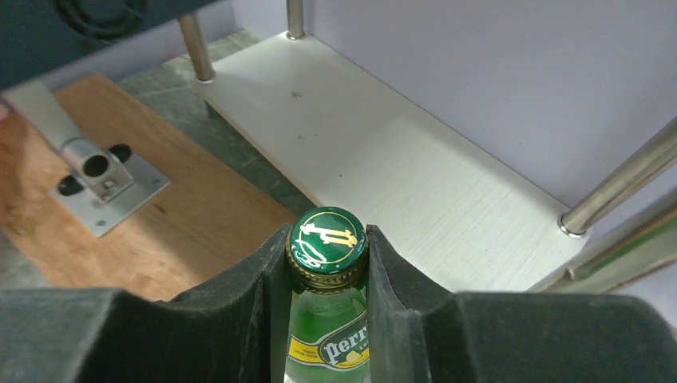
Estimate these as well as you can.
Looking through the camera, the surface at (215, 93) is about 18 in away.
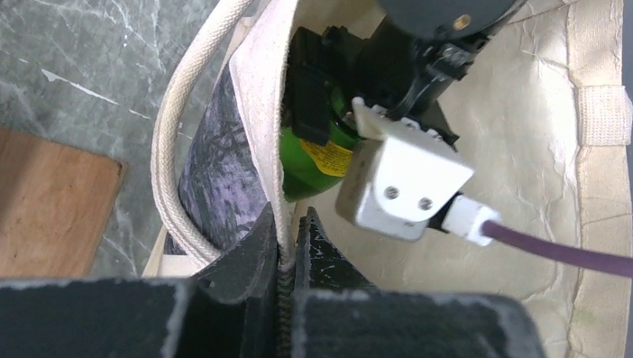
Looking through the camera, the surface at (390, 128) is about 8 in away.
